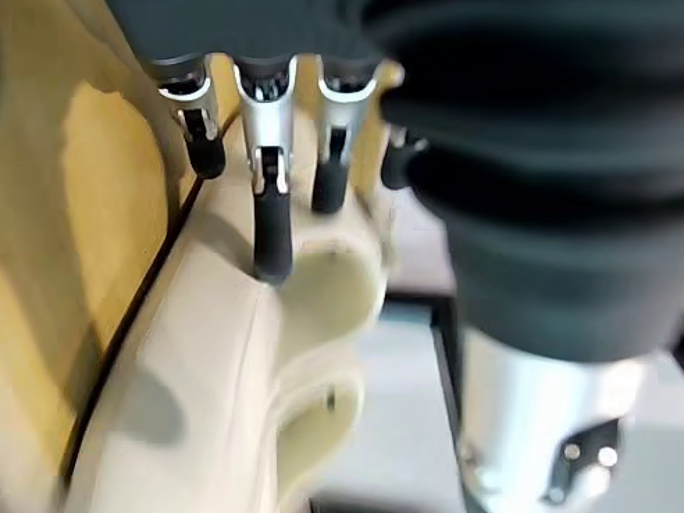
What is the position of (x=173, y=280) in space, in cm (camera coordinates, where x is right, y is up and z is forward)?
(-7.1, -1.0, 18.1)

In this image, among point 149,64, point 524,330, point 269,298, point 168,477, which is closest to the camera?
point 149,64

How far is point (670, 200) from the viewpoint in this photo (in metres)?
0.077

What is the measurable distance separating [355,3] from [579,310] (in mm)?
84

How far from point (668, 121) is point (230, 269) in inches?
6.18

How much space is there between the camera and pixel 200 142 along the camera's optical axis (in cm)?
15.6

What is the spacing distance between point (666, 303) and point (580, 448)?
80mm

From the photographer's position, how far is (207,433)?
151mm

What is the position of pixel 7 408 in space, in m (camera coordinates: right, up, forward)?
(-0.095, -0.043, 0.121)

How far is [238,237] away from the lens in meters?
0.198

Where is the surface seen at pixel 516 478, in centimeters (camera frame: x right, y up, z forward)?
(6.9, -8.9, 17.5)

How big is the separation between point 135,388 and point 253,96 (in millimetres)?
108

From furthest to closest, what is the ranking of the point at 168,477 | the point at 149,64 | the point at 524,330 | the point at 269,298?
1. the point at 269,298
2. the point at 168,477
3. the point at 524,330
4. the point at 149,64

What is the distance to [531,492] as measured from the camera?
178 mm

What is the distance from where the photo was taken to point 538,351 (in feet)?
0.403

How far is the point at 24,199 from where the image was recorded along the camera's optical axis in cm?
12.5

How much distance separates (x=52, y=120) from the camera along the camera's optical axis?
133 mm

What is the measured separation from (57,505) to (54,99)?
0.135 meters

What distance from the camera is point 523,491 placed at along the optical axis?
0.179m

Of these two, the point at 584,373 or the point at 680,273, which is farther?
the point at 584,373

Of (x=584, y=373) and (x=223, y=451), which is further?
(x=223, y=451)

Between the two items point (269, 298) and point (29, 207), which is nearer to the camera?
point (29, 207)
